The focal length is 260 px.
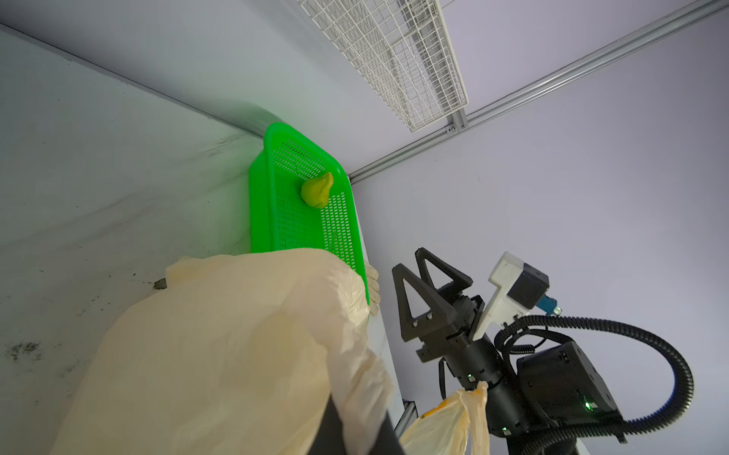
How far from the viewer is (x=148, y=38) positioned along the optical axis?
0.34 meters

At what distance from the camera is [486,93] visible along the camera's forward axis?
66.6cm

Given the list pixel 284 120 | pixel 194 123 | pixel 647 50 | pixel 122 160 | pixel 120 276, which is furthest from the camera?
pixel 647 50

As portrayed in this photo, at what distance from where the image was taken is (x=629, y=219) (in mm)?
599

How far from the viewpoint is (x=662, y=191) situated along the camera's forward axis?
575 millimetres

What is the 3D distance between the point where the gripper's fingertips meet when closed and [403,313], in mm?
213

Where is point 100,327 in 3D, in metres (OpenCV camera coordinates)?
(-0.270, 0.101, 0.268)

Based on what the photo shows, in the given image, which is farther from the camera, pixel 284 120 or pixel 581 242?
pixel 581 242

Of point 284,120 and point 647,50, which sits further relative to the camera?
point 647,50

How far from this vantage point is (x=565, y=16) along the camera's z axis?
19.18 inches

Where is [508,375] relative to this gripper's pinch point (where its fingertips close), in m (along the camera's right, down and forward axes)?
(0.164, 0.102, 0.184)

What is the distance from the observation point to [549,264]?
0.67 metres

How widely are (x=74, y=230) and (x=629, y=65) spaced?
1.07 m

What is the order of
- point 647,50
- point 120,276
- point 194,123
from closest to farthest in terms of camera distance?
point 120,276
point 194,123
point 647,50

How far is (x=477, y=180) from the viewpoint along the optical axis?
2.478ft

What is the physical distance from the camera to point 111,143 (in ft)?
1.06

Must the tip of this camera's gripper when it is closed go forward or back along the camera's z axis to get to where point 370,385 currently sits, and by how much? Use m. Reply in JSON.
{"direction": "back", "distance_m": 0.017}

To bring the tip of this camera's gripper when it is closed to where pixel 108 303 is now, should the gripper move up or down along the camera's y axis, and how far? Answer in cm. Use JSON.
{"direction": "down", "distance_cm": 3.0}

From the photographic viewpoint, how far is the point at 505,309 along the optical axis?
0.26m

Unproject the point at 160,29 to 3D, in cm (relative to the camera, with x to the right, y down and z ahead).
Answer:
(-25.4, -23.4, 32.9)

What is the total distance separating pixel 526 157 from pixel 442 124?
0.25m

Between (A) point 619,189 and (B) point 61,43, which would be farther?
(A) point 619,189

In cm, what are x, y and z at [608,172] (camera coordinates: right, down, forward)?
(60.6, -11.8, 61.9)

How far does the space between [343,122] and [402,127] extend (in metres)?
0.19

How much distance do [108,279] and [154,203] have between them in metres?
0.10

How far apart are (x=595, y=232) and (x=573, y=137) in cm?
23.1

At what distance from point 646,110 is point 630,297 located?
1.332ft
